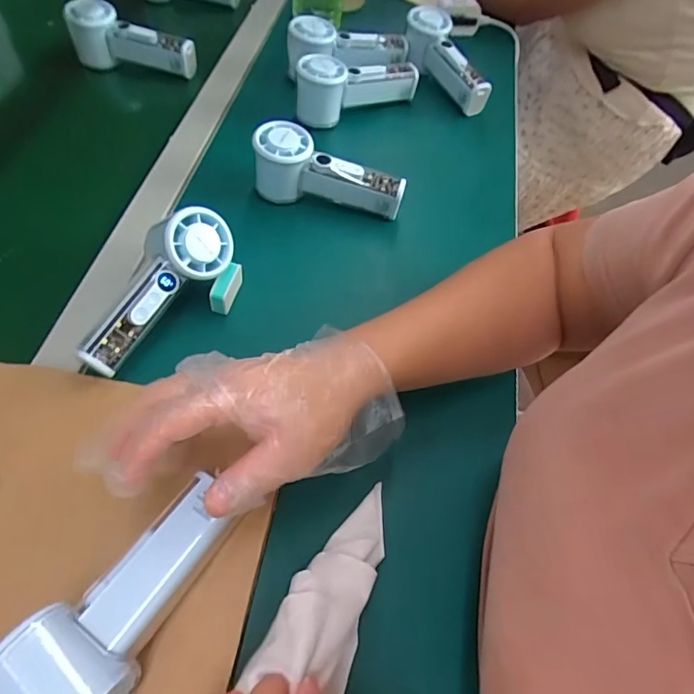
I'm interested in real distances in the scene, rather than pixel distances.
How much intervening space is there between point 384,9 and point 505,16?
19.6 cm

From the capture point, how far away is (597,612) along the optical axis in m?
0.191

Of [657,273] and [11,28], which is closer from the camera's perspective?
[657,273]

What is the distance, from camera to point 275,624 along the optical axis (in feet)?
0.893

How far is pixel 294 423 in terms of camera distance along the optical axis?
26.4 cm

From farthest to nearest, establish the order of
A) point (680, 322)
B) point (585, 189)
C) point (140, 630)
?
1. point (585, 189)
2. point (140, 630)
3. point (680, 322)

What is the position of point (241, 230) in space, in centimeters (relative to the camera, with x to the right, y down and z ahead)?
(-11.5, -12.7, 53.0)

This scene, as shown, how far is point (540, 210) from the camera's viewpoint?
3.180 ft

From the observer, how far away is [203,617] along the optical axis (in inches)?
11.32

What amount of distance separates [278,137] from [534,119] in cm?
58.7

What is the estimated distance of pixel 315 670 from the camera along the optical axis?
0.837ft

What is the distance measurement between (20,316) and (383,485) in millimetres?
1020

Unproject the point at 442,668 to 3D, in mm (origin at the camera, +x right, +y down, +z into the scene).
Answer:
(60, 205, 309)

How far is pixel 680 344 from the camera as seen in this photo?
0.223 meters

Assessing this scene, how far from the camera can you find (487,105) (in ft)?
2.015

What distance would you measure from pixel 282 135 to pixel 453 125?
10.32 inches

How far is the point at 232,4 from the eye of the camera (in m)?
0.717

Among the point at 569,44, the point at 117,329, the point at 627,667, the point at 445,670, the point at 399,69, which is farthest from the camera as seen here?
the point at 569,44

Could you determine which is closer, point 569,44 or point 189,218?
point 189,218

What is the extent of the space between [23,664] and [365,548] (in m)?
0.191

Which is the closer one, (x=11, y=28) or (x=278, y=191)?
(x=278, y=191)

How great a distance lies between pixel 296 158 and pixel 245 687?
40.5cm

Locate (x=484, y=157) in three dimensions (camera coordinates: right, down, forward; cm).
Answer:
(17.5, -24.1, 62.0)
